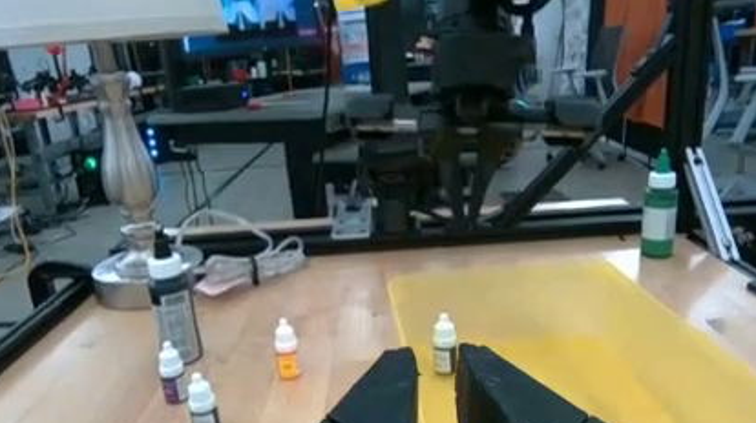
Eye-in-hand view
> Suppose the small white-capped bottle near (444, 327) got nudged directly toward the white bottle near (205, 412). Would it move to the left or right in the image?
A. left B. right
A
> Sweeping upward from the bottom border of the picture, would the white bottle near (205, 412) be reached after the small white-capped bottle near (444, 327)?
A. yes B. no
B
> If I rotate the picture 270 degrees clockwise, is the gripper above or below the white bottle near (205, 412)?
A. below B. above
B
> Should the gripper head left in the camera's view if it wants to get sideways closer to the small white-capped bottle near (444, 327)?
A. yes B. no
B
